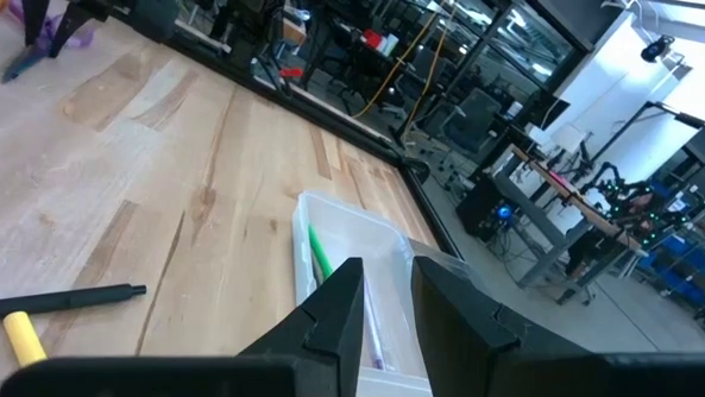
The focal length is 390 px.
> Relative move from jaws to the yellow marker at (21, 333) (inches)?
Estimate: 6.8 inches to the left, 2.5 inches down and 2.2 inches forward.
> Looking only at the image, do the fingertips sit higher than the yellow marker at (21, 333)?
Yes.
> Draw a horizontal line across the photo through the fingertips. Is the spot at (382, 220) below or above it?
In the photo, the spot at (382, 220) is above the fingertips.
